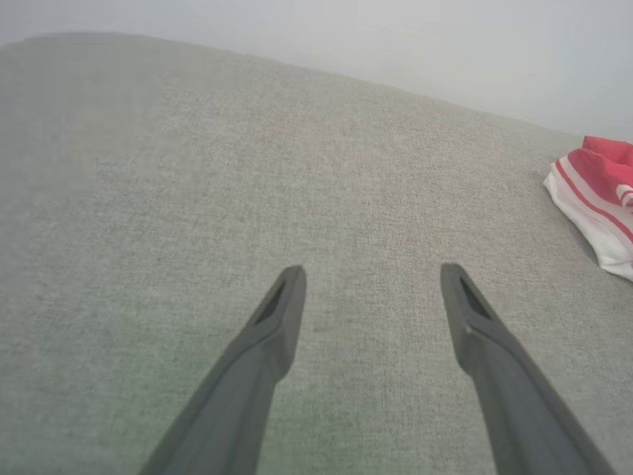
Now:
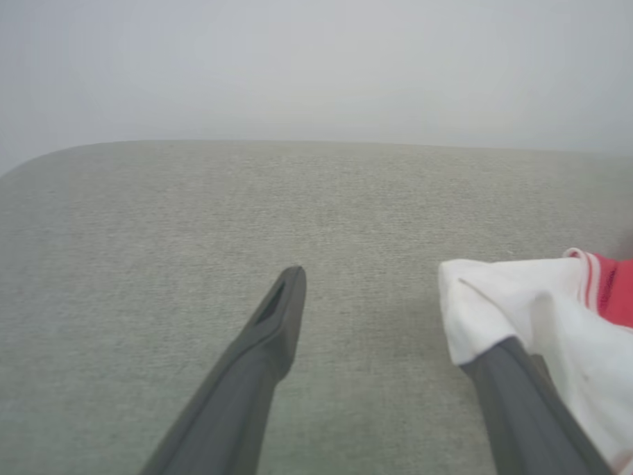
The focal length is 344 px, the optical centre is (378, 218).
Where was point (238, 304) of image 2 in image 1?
[270, 181]
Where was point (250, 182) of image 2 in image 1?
[276, 90]
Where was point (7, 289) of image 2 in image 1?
[40, 135]
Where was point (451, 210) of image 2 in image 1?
[458, 147]
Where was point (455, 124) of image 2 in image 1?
[459, 90]
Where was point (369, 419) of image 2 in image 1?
[383, 279]
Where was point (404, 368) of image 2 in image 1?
[413, 250]
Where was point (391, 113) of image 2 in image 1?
[402, 66]
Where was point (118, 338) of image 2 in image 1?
[158, 188]
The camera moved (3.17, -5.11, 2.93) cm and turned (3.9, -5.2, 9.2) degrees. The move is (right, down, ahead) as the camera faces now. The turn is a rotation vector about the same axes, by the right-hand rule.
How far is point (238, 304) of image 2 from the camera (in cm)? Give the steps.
Match in image 1: (270, 181)
Lens distortion: small
With the camera's turn undone = (270, 181) rotated by (-3.9, 5.2, -9.2) degrees = (301, 220)
Disparity in y = 220 - 304 = -84 px
Pixels from centre = 220 - 218 = 2 px
Depth = (focal length * move down - pixels from centre * move ahead) / disparity = (344 * (-5.11) - 2 * 2.93) / (-84) = (-1757.84 - 5.86) / (-84) = -1763.7 / (-84) = 21.0 cm
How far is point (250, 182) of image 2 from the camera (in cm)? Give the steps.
Match in image 1: (276, 90)
Lens distortion: small
With the camera's turn undone = (276, 90) rotated by (-3.9, 5.2, -9.2) degrees = (294, 133)
Disparity in y = 133 - 182 = -49 px
Pixels from centre = 133 - 218 = -85 px
Depth = (focal length * move down - pixels from centre * move ahead) / disparity = (344 * (-5.11) - (-85) * 2.93) / (-49) = (-1757.84 - (-249.05)) / (-49) = -1508.79 / (-49) = 30.8 cm
